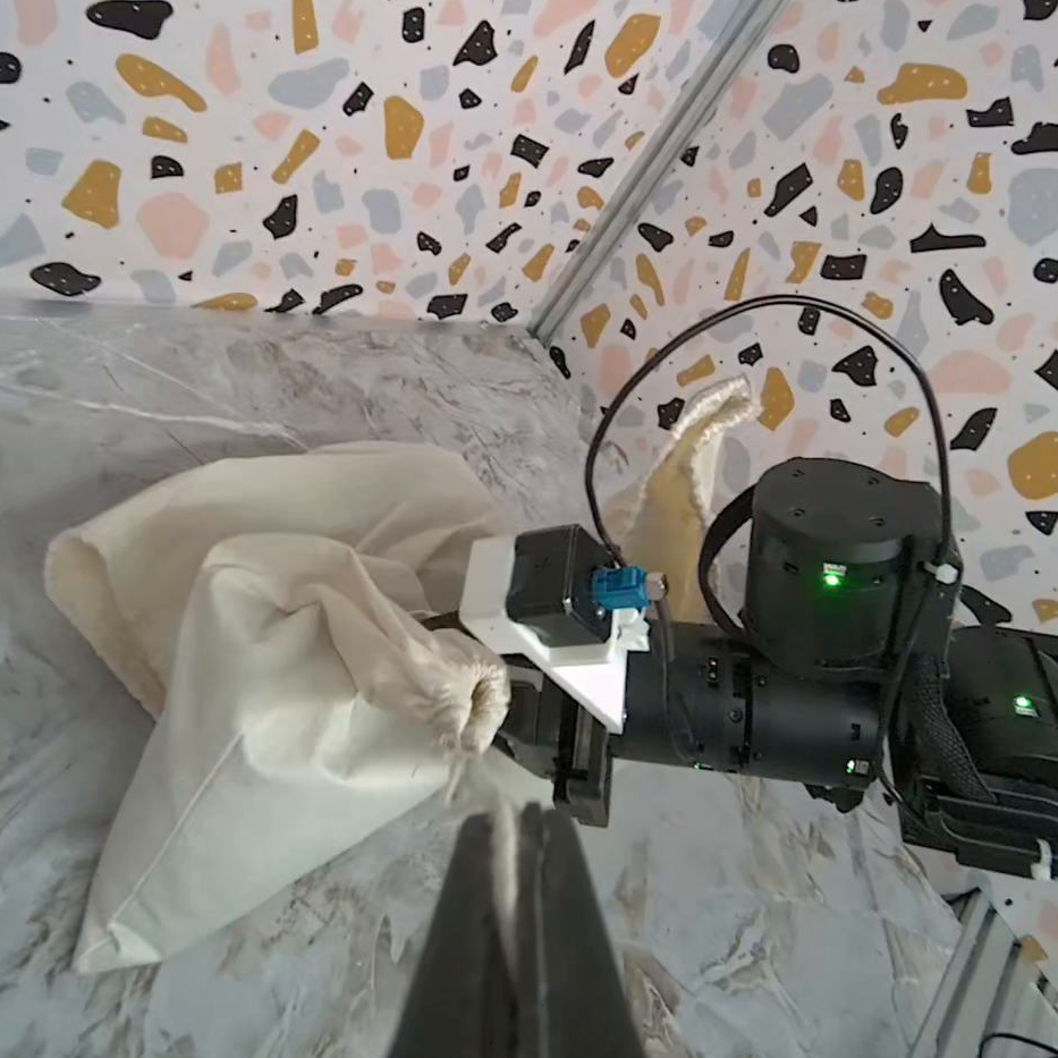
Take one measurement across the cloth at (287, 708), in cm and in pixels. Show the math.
True size ≈ 22.1 cm
Opposite edges: (268, 458), (300, 874)
Apparent size = sqrt((300 - 268)^2 + (874 - 458)^2) = 417 px
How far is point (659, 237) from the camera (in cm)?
89.8
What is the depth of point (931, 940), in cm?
63.7
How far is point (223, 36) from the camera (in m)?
0.523
